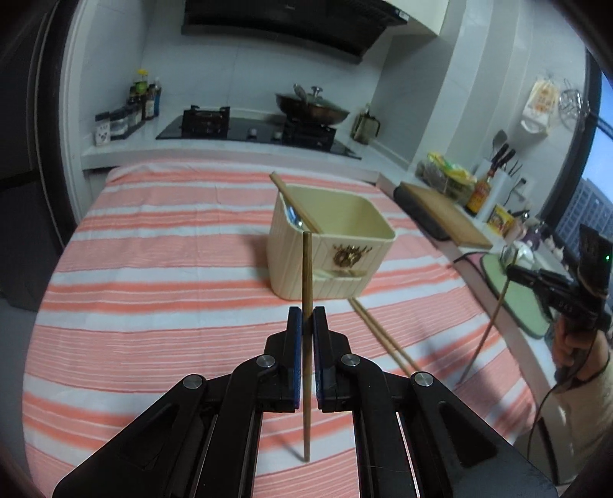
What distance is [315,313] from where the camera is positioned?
0.365 ft

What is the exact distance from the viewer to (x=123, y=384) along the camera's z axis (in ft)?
0.580

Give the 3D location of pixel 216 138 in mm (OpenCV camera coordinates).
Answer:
(-280, -366, 656)

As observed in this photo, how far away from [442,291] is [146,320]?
1.786 feet

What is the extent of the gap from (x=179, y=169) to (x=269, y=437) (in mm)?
613

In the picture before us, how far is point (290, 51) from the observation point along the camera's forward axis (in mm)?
839

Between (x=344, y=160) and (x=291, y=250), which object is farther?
(x=344, y=160)

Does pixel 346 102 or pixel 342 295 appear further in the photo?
pixel 346 102

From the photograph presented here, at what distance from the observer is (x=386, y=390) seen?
62 millimetres

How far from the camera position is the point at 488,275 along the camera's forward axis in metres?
0.421

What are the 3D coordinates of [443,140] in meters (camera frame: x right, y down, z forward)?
(0.644, -0.520, 0.862)

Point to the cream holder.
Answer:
(299, 245)

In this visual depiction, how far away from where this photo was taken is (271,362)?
0.255 feet

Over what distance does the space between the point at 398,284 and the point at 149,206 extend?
0.527 m

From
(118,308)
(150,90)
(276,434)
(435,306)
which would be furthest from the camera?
(150,90)

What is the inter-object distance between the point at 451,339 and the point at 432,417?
1.325 feet

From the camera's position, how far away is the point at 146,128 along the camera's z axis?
2.142 feet

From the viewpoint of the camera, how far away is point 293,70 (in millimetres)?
918
